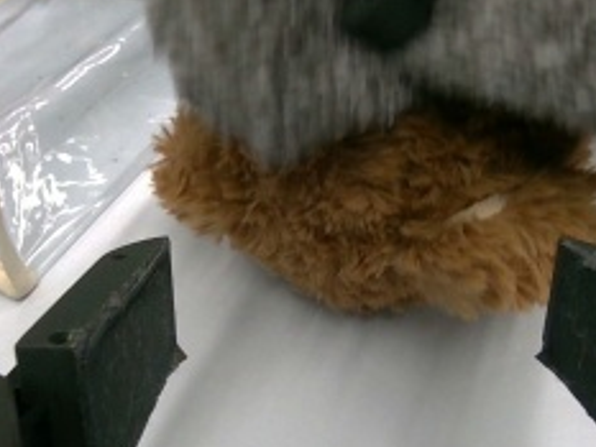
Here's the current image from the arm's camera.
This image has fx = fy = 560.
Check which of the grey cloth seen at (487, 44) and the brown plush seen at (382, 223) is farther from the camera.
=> When the grey cloth seen at (487, 44) and the brown plush seen at (382, 223) are compared by camera distance, the farther is the brown plush.
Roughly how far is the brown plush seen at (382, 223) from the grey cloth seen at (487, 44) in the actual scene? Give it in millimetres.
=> The straight-line distance between the brown plush seen at (382, 223) and the grey cloth seen at (487, 44) is 60 millimetres.
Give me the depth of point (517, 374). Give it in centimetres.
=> The range from the camera to point (517, 374) is 19.3 centimetres.
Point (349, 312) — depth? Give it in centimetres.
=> Seen from the camera, point (349, 312) lies at a depth of 21.6 centimetres.
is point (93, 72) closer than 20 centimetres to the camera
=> no
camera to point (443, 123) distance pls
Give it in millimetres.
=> The distance between the lens and point (443, 123) is 157 millimetres.
